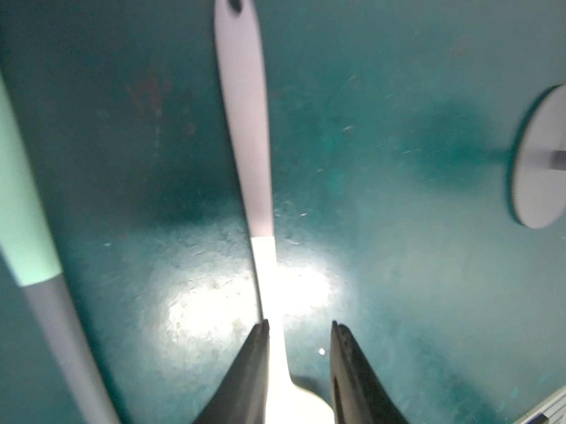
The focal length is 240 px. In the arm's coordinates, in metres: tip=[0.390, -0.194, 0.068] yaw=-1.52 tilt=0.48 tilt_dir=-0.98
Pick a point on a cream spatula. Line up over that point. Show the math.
Cream spatula: at (244, 128)
Going straight down, the gripper lands at: (263, 273)
Error right in the picture ≈ -0.008 m
Error up in the picture ≈ 0.079 m
Picture right, in the arm's axes = (cos(yaw), sin(yaw)) = (cos(-1.52), sin(-1.52)) = (0.051, -0.999)
Picture up, in the arm's axes = (-sin(yaw), cos(yaw)) = (0.999, 0.051)
Move = error right × picture right + error up × picture up = -0.008 × (0.051, -0.999) + 0.079 × (0.999, 0.051) = (0.079, 0.012) m
Goal = tip + move = (0.390, -0.194) + (0.079, 0.012) = (0.469, -0.182) m
Length of the move = √(0.079² + 0.012²) = 0.080 m
Lined up before moving (within 0.02 m)? 0.080 ≥ 0.02, so no
